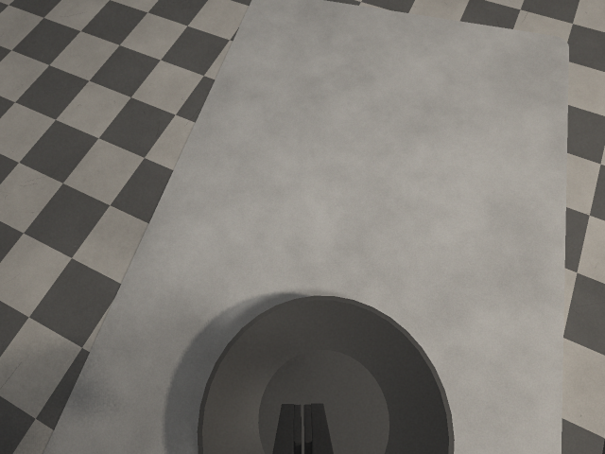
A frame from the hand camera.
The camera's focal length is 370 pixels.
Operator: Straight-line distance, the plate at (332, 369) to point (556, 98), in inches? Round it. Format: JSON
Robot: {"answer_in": 12}
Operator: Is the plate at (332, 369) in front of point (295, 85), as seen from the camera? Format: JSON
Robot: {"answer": true}
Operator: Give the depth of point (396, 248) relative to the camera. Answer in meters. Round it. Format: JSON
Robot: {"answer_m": 0.28}
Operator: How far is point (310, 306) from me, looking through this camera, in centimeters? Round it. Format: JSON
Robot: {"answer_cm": 24}
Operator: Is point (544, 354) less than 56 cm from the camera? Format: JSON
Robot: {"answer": true}
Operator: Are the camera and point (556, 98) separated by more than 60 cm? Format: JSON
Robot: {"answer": false}
